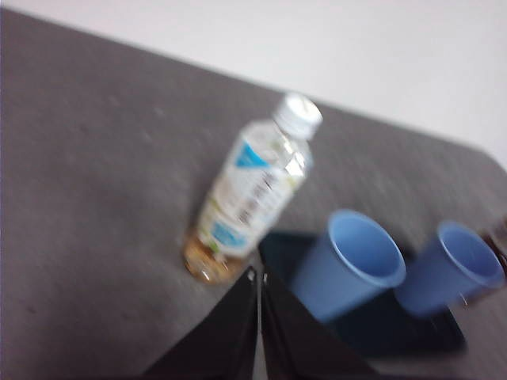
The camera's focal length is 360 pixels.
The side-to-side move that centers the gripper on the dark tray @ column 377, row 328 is 13.7 cm to the right.
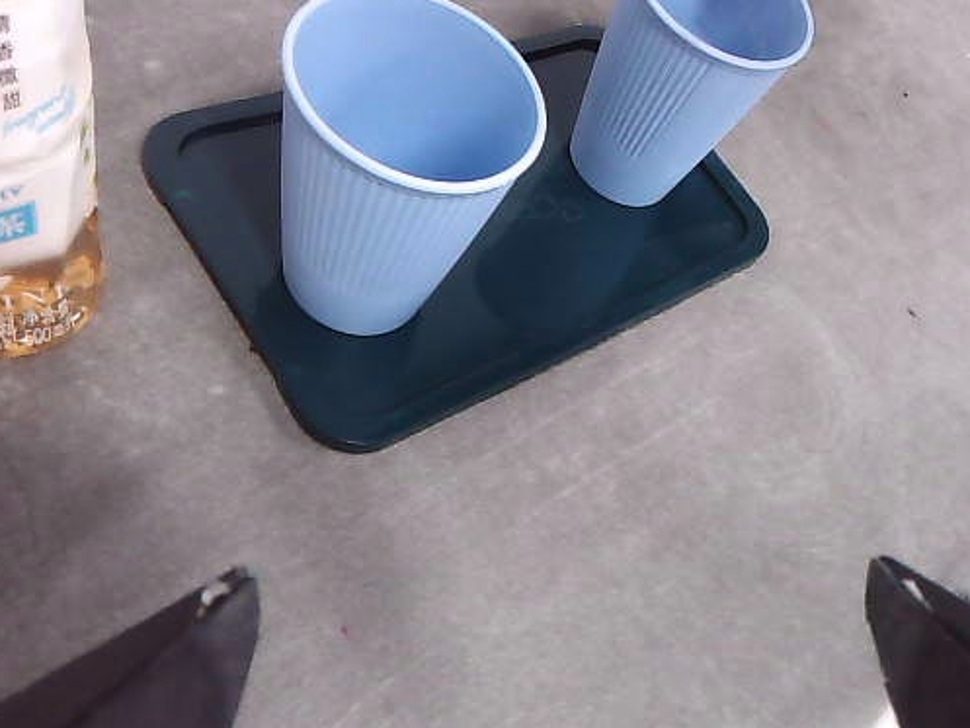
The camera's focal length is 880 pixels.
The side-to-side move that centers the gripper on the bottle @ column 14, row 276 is 16.5 cm to the left.
